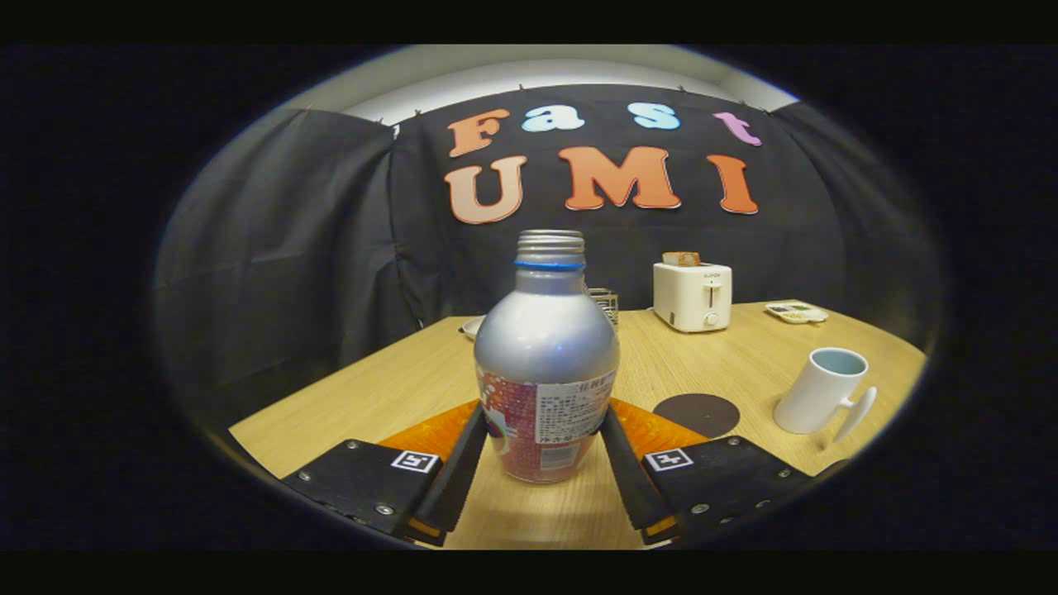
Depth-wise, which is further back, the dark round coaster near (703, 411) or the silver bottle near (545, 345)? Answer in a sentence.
Ranking the dark round coaster near (703, 411) and the silver bottle near (545, 345) by depth, the farther comes out as the dark round coaster.
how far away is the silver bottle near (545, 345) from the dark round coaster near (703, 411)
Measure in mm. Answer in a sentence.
The actual distance between the dark round coaster near (703, 411) and the silver bottle near (545, 345) is close to 253 millimetres.
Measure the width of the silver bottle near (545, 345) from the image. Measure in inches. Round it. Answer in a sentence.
The silver bottle near (545, 345) is approximately 2 inches in width.
